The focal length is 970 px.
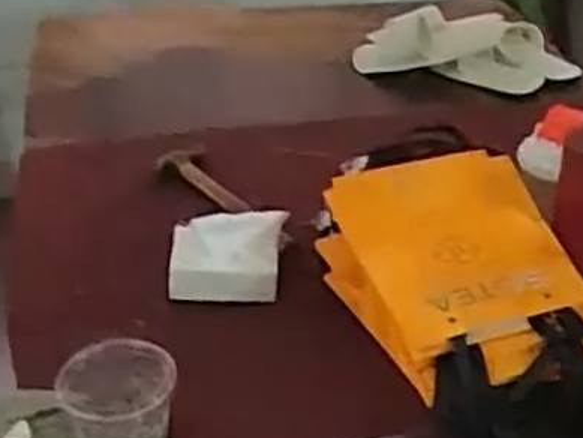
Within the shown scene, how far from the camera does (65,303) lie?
3.814 feet

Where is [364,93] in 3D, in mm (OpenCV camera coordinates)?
(121, -205, 1588)

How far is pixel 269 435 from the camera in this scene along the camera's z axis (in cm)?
99.2

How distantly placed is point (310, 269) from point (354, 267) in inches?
2.85

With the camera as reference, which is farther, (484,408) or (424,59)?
(424,59)

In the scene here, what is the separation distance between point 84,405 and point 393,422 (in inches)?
11.81

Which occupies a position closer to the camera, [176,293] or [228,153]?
[176,293]

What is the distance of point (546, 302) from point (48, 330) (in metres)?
0.573

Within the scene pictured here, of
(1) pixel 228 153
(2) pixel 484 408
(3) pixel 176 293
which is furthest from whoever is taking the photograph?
(1) pixel 228 153

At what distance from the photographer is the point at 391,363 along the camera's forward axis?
1010mm

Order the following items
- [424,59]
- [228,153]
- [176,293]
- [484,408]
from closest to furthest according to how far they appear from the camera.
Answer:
[484,408] < [176,293] < [228,153] < [424,59]

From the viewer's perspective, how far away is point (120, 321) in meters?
1.130

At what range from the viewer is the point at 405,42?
5.189ft

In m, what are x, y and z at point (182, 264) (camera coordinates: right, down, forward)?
(-0.125, 0.052, 1.117)

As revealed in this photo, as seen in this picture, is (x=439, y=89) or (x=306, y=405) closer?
(x=306, y=405)

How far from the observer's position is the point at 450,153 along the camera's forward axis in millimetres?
1168

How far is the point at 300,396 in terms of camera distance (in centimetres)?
101.8

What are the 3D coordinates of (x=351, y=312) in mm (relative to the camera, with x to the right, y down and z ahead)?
(67, 105, 1085)

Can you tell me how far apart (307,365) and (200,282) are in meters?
0.166

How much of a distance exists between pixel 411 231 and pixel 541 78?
2.274 feet

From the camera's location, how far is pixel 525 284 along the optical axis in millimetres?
964

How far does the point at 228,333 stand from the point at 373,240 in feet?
0.650

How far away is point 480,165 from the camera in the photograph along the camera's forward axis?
3.780 feet
